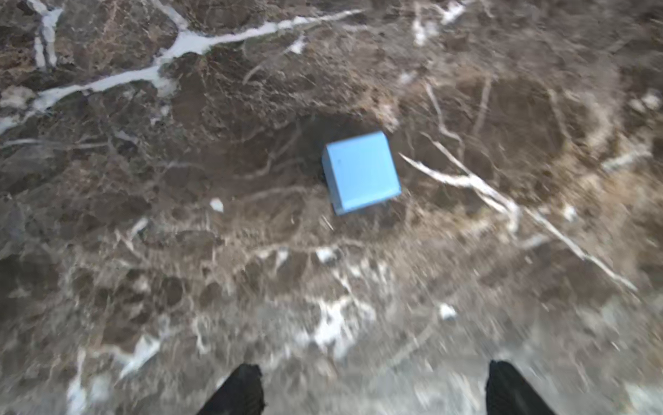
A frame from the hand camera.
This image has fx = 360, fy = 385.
Pixel x=590, y=84 sits 22.8 centimeters from the camera.
Taking depth into account, pixel x=470, y=244 and pixel x=590, y=84 are 14.0 centimeters apart.
Along the camera's viewing axis, pixel x=276, y=377 is 19.2 centimeters out.
The distance between the camera and pixel x=193, y=7 comes out to 20.4 centimeters.
